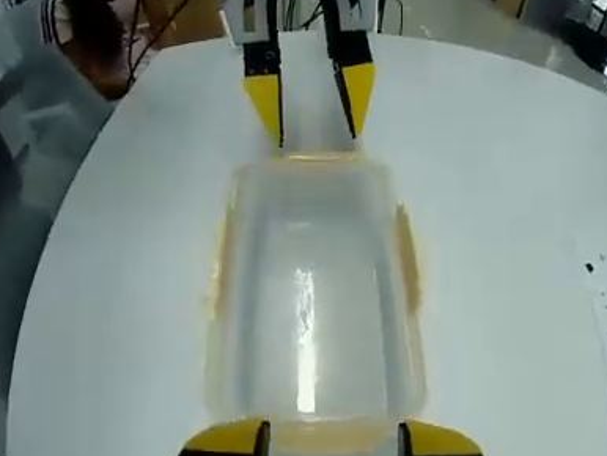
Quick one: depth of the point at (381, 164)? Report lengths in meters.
0.329

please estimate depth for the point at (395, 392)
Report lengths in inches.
8.0

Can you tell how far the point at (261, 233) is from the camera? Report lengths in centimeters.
28.2

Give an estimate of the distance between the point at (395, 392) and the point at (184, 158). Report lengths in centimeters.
30.8

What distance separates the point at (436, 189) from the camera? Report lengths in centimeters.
30.9

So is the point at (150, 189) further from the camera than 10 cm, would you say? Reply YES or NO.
YES

